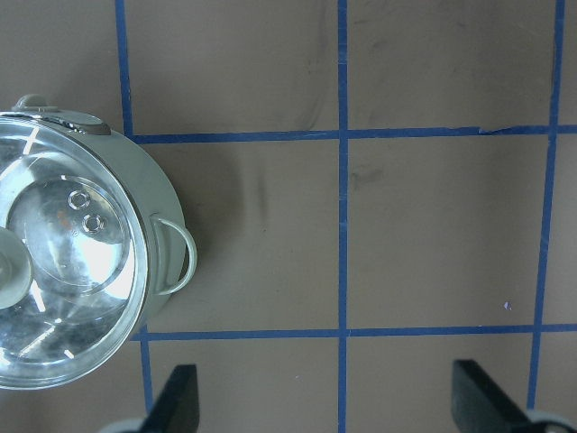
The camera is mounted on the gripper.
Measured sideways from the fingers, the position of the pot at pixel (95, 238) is 22 centimeters to the left.
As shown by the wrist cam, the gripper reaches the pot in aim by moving up.
